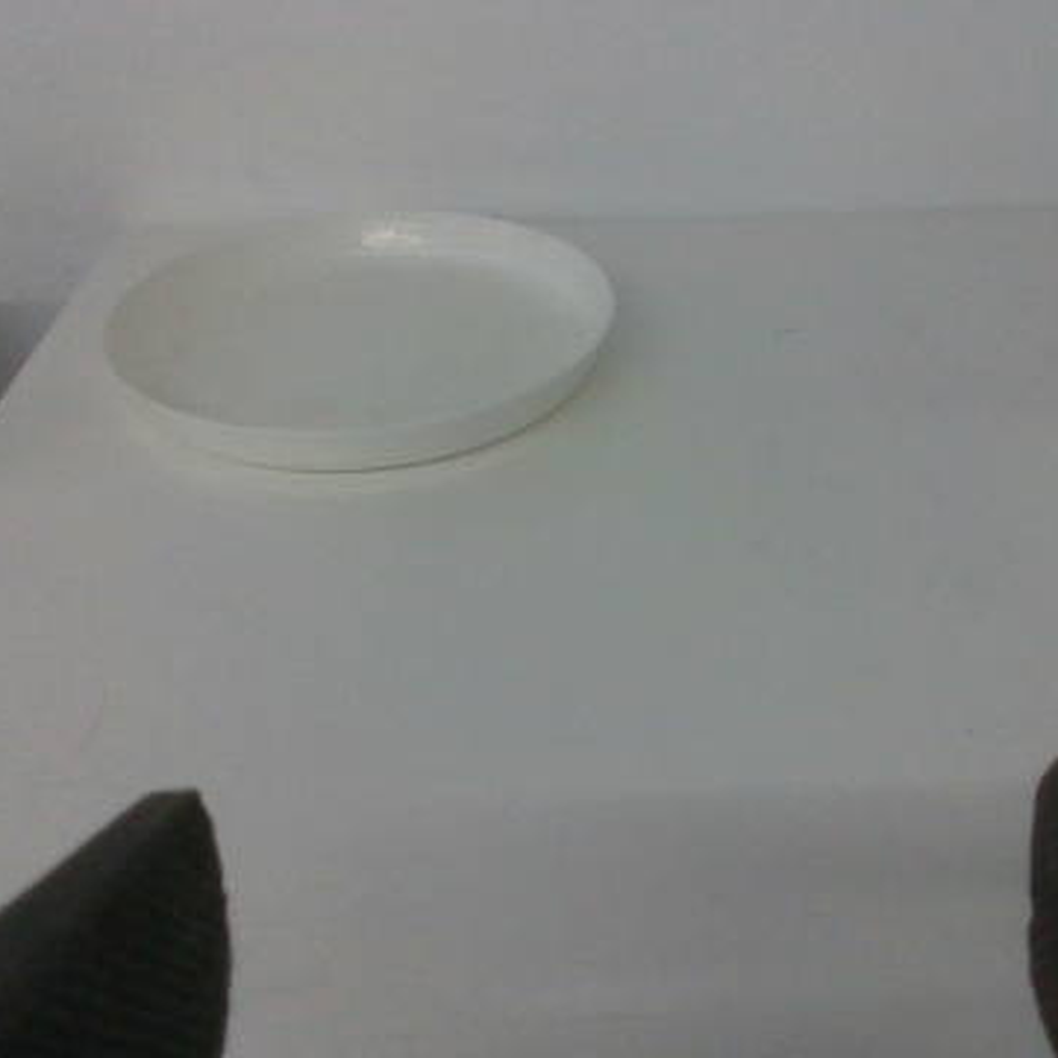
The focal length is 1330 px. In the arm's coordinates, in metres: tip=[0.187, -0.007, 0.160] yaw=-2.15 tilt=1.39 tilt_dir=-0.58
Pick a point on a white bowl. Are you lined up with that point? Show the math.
White bowl: at (365, 342)
Spot straight below the gripper: below the picture
Offset right in the picture ≈ -0.093 m
Offset up in the picture ≈ 0.394 m
Picture right, in the arm's axes = (cos(yaw), sin(yaw)) = (cos(-2.15), sin(-2.15)) = (-0.547, -0.837)
Picture up, in the arm's axes = (-sin(yaw), cos(yaw)) = (0.837, -0.547)
Move = offset right * picture right + offset up * picture up = -0.093 * (-0.547, -0.837) + 0.394 * (0.837, -0.547) = (0.381, -0.138) m
Goal = tip + move = (0.187, -0.007) + (0.381, -0.138) = (0.568, -0.145) m
Distance to move = sqrt(0.381^2 + (-0.138)^2) = 0.405 m
Lined up (within 0.02 m)? 0.405 >= 0.02, so no
